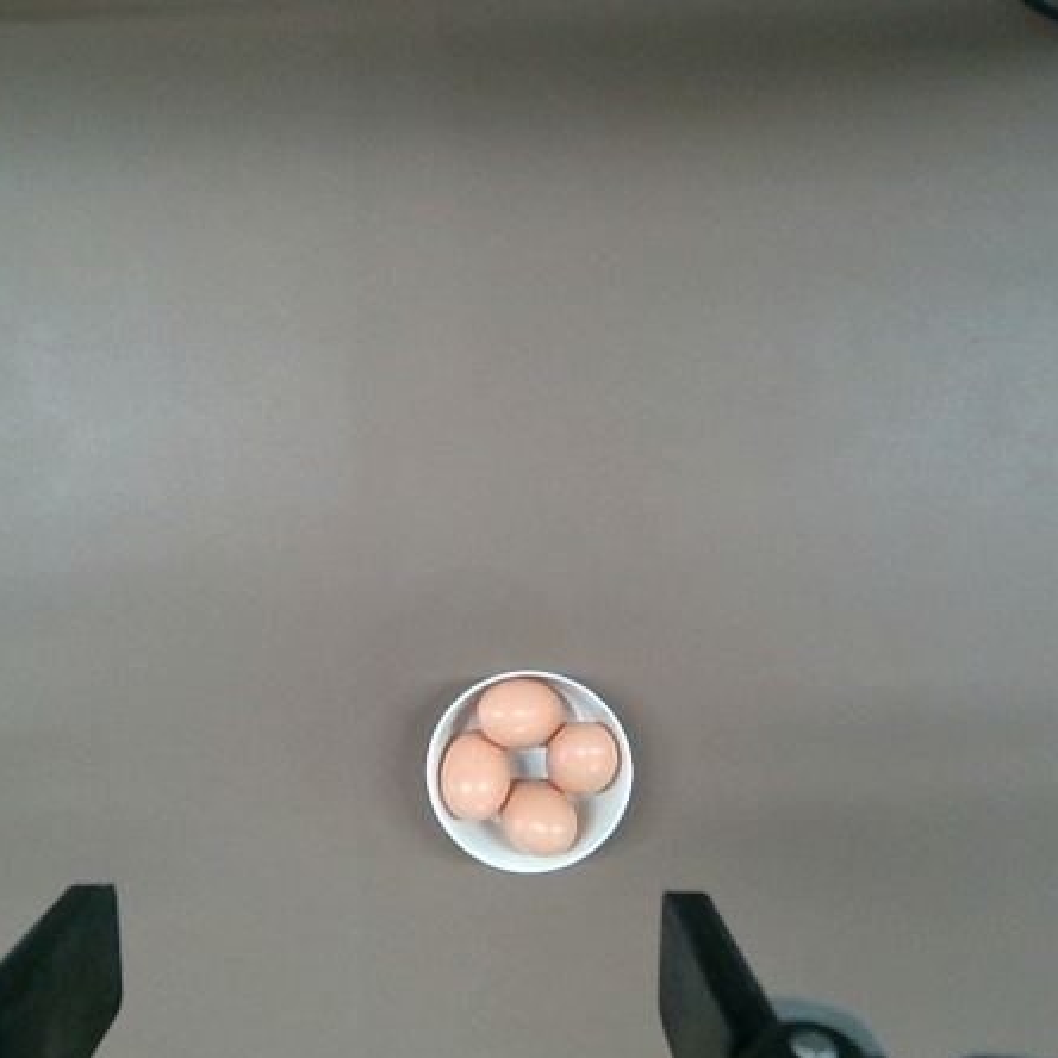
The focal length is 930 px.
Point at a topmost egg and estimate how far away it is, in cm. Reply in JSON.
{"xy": [518, 708], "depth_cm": 52.8}
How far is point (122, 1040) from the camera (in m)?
0.603
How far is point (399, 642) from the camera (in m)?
0.578
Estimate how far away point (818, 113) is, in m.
0.548
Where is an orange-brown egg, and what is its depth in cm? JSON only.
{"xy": [539, 820], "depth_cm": 52.7}
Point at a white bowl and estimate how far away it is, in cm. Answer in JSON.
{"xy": [482, 839], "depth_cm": 54.3}
